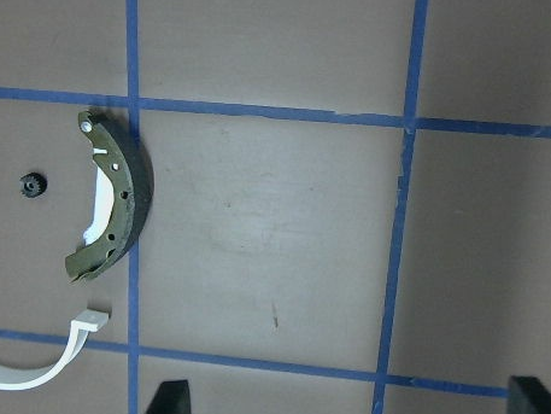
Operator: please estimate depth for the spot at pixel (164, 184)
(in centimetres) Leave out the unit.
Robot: 51.0
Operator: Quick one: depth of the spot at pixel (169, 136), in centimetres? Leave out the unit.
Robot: 49.8
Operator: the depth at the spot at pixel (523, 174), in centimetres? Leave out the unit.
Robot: 45.8
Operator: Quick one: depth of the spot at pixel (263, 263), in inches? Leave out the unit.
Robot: 20.3
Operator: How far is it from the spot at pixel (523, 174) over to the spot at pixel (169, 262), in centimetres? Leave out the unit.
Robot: 32.4
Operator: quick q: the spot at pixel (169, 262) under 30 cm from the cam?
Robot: no
